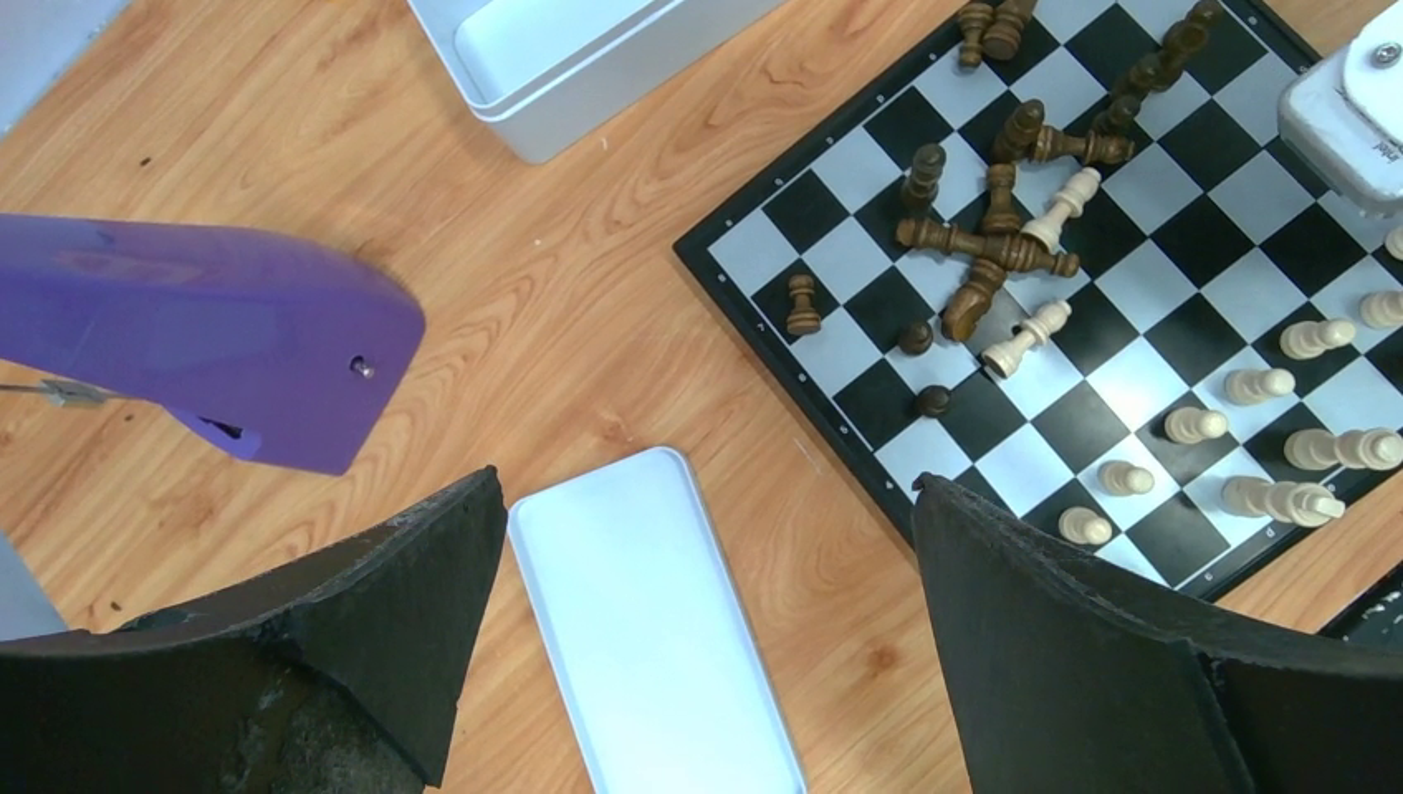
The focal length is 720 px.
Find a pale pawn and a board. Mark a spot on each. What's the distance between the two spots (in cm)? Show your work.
Pale pawn: at (1006, 354), depth ≈ 31.6 cm
Board: at (1220, 243), depth ≈ 31.8 cm
Offset across the image ≈ 11.0 cm
Depth offset = 31.8 − 31.6 = 0.2 cm
Total distance = √(offset across the image² + depth offset²) = √(11.0² + 0.2²) = 11.0 cm
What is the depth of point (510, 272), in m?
0.391
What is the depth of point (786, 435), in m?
0.360
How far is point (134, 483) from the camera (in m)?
0.418
